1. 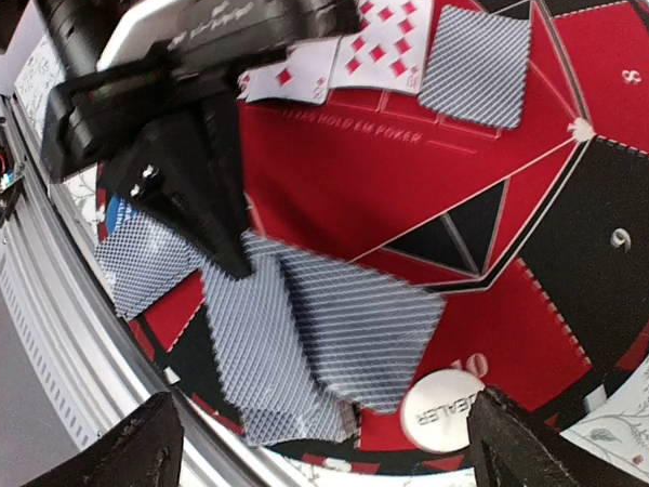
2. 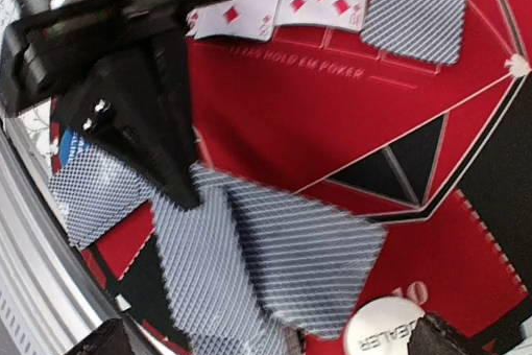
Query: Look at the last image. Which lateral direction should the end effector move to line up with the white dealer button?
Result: Right
